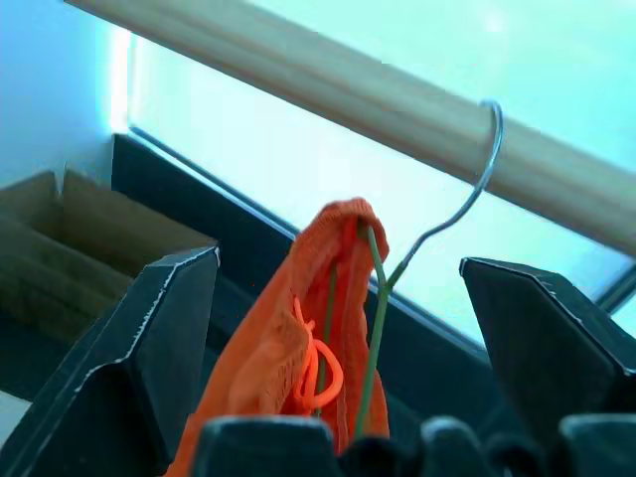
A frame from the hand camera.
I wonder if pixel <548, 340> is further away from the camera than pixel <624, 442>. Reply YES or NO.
YES
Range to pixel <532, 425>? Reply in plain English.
It's 73 millimetres away.
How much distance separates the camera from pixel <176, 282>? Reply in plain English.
The camera is 74 millimetres from pixel <176, 282>.
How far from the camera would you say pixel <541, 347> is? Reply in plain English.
Approximately 72 millimetres.
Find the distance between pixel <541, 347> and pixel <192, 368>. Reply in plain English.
roughly 70 millimetres
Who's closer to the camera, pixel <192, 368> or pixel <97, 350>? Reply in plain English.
Pixel <97, 350> is closest.
